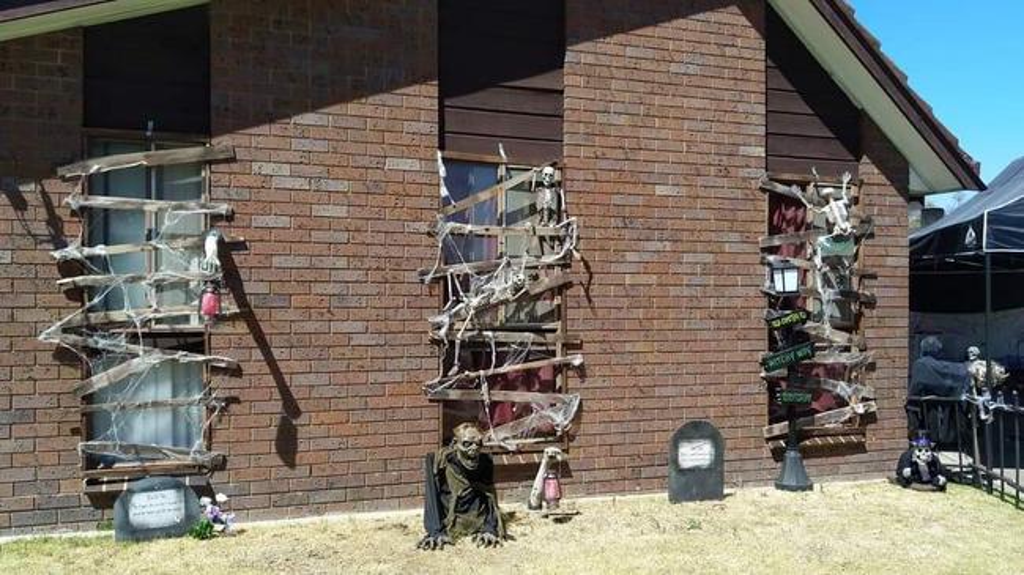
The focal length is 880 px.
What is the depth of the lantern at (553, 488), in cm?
694.1
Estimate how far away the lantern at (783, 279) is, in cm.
807.8
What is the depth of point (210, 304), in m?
6.180
